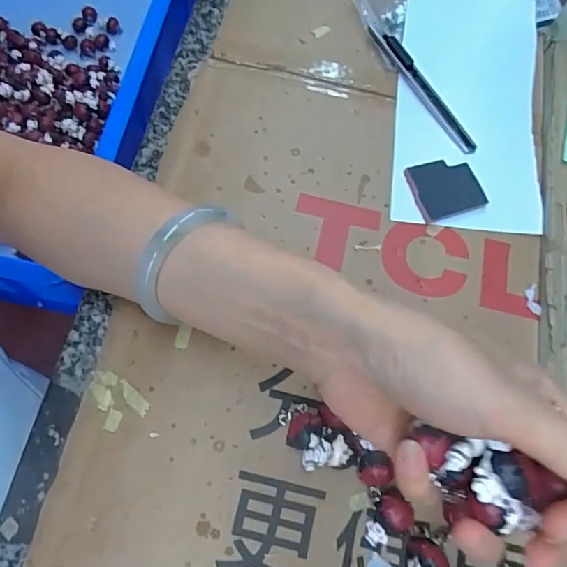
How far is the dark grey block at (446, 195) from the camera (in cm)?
33.4
